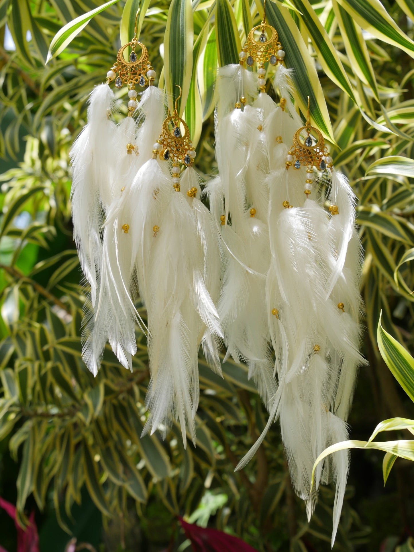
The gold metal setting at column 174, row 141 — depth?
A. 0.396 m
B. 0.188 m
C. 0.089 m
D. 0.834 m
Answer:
A. 0.396 m
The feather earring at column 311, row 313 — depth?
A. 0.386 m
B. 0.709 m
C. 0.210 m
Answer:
A. 0.386 m
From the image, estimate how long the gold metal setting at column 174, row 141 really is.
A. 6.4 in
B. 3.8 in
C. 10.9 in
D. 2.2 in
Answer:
D. 2.2 in
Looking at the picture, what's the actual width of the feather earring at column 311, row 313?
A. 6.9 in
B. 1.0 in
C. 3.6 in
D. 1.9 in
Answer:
D. 1.9 in
